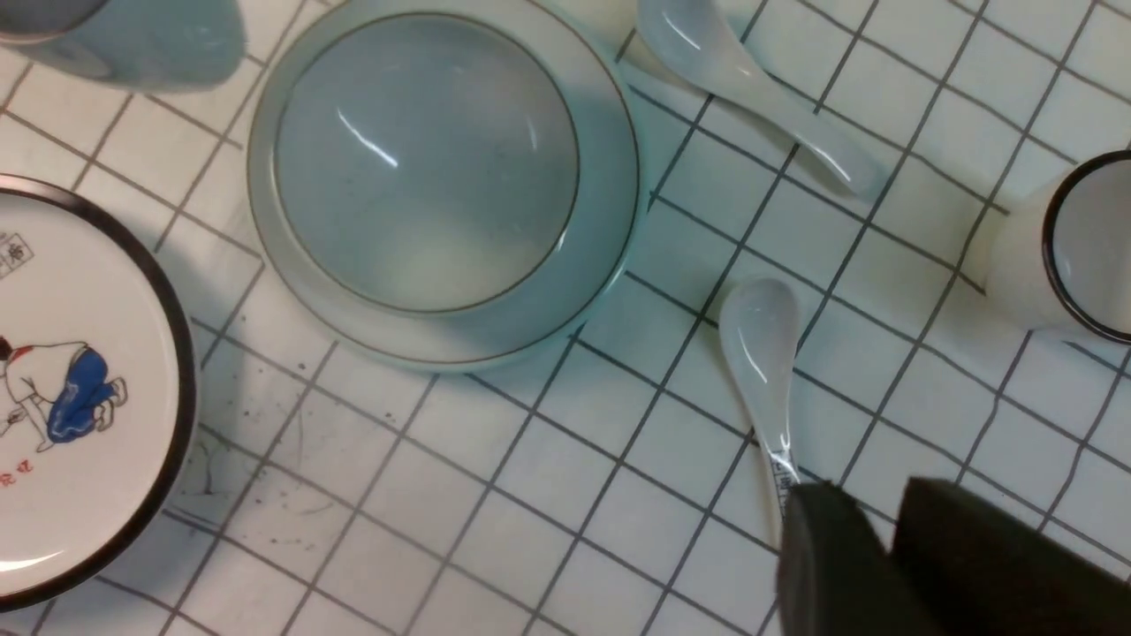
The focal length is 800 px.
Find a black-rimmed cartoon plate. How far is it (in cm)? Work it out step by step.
Pixel: (95, 341)
Opposite edges: (98, 208), (98, 571)
Span in the image = 571 - 208 = 363 px
Actual span: about 15.4 cm
Depth = focal length * actual span / span in the image = 800 * 15.4 / 363 = 33.9 cm
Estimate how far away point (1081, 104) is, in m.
0.393
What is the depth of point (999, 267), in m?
0.355
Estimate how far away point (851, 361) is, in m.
0.380
